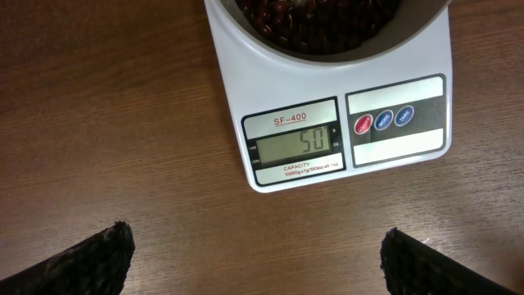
* **gripper advance to level with the white scale at <410, 140>:** 0.104 metres
* **the white scale at <410, 140> left-right offset:** Right by 0.108 metres
